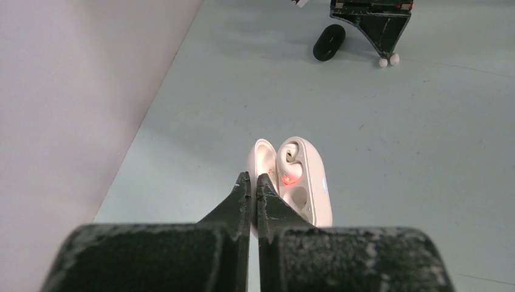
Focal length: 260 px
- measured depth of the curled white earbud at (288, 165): 15.3 cm
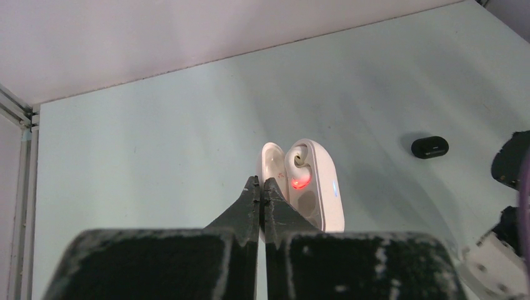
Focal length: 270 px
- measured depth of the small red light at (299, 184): 14.8 cm
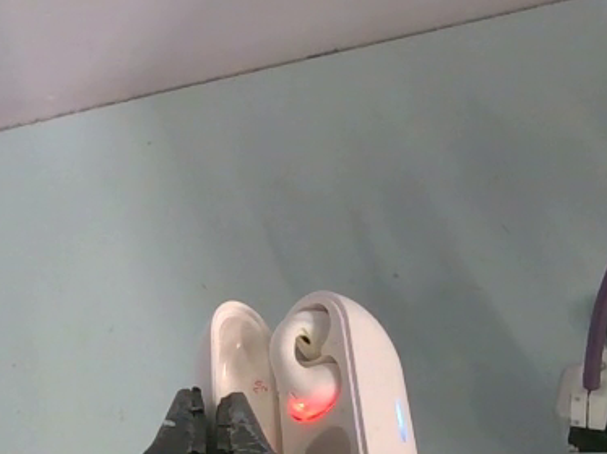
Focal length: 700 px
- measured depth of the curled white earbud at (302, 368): 15.3 cm
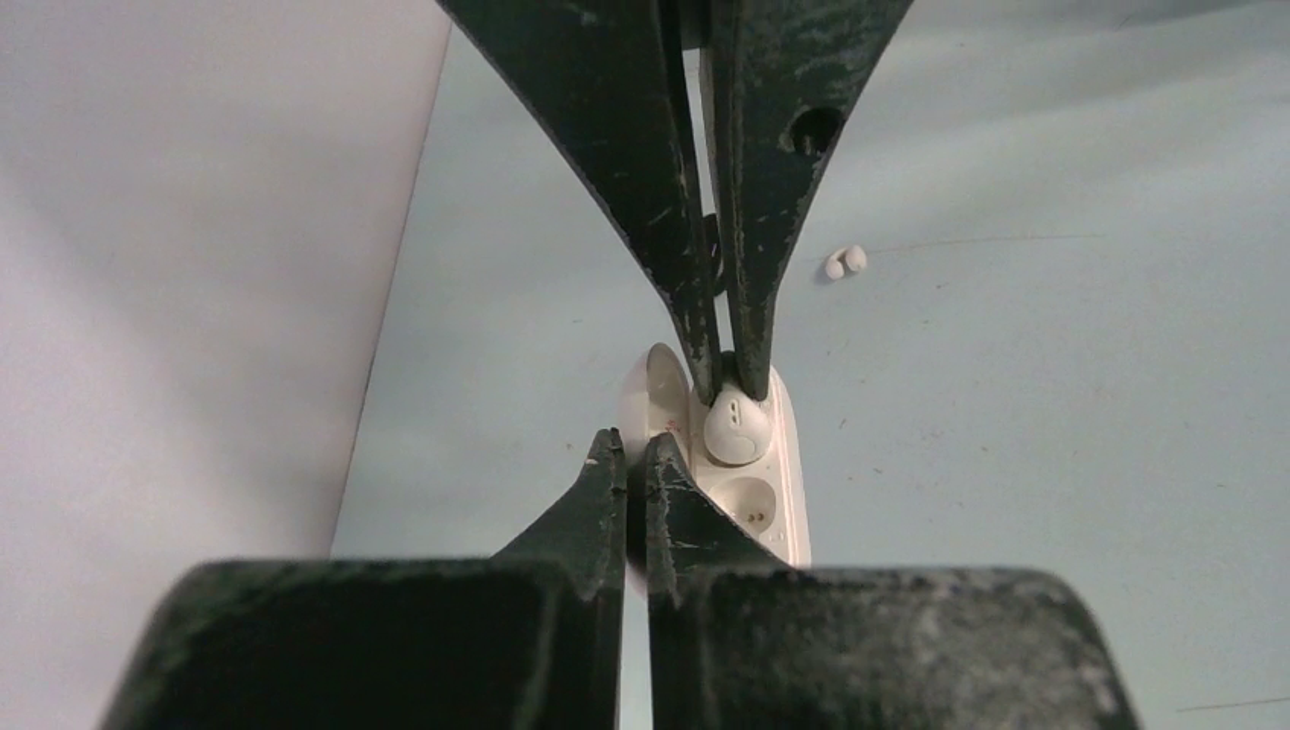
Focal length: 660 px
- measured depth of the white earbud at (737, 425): 15.0 cm
